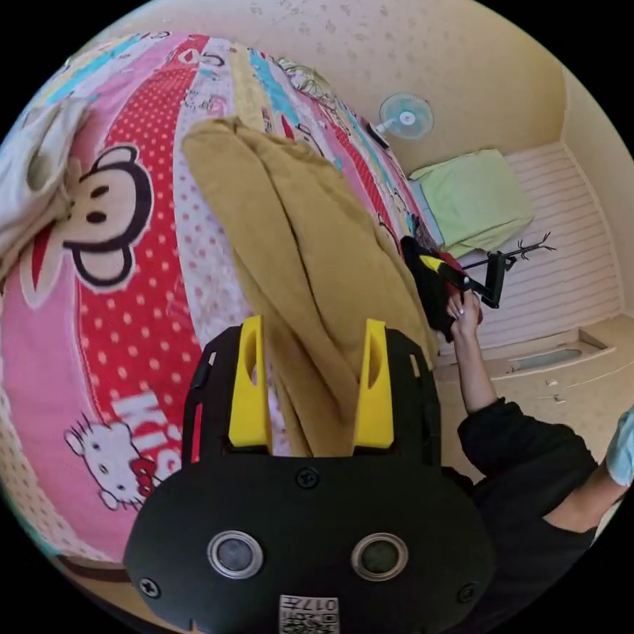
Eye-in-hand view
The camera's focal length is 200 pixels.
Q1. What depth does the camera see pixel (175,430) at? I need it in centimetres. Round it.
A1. 13 cm

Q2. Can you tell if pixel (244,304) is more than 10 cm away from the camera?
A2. Yes

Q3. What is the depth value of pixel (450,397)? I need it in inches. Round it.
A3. 55 in

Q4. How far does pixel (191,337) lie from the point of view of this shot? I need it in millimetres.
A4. 164 mm

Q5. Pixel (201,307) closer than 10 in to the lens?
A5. Yes

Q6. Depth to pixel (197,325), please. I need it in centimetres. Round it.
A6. 17 cm

